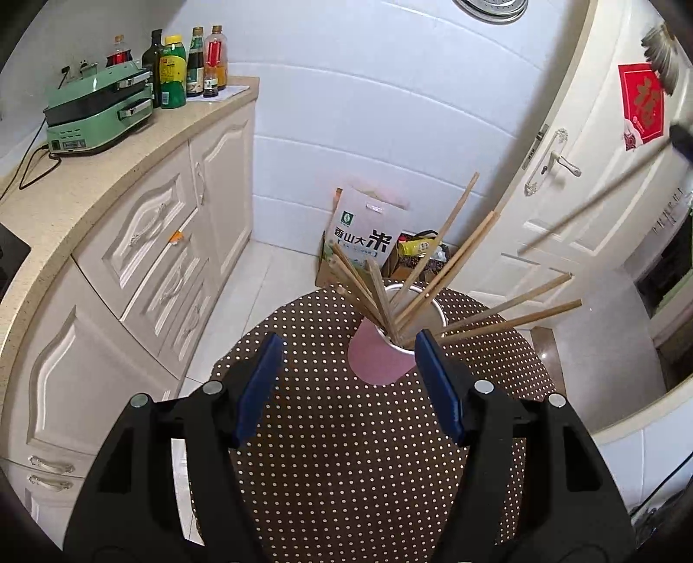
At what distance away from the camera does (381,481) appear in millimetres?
223

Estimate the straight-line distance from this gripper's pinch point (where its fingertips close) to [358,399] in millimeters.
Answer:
197

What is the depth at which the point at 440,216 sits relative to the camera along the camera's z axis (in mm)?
1073

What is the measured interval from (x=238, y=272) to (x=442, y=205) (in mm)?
962

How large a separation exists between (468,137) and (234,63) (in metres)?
0.882

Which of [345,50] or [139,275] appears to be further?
[345,50]

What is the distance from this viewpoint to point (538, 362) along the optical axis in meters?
0.368

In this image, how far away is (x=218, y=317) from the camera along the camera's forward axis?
101.4cm

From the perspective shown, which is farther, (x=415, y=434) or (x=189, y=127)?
(x=189, y=127)

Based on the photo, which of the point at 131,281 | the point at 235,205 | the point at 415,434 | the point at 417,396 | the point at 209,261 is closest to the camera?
the point at 415,434

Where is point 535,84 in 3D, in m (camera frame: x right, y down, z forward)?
(0.643, -0.632, 0.577)

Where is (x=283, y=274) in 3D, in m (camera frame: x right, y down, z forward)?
(-0.307, 0.032, 1.245)

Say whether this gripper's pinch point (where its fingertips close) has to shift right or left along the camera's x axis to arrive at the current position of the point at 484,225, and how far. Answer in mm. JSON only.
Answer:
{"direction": "right", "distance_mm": 138}

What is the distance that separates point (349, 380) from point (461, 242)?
103.2 centimetres

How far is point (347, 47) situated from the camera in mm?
630

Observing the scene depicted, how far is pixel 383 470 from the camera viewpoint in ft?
0.763

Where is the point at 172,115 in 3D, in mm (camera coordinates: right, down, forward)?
(-471, -407, 511)

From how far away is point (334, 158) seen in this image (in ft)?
3.101

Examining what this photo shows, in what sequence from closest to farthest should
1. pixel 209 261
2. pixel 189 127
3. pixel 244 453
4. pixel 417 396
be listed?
pixel 244 453 < pixel 417 396 < pixel 189 127 < pixel 209 261

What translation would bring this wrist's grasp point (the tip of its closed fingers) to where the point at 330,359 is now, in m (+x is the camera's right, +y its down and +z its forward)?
(-0.022, 0.077, 0.183)

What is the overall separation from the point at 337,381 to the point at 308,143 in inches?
34.16

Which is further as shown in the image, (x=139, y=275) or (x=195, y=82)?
(x=195, y=82)

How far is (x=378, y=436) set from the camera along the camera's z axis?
26.1 centimetres

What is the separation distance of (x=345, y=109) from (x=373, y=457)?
3.073ft

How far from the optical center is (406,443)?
0.849ft

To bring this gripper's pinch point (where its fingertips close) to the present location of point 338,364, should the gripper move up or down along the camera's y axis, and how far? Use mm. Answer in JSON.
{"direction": "down", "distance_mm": 83}

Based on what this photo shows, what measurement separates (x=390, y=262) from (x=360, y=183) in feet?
1.138
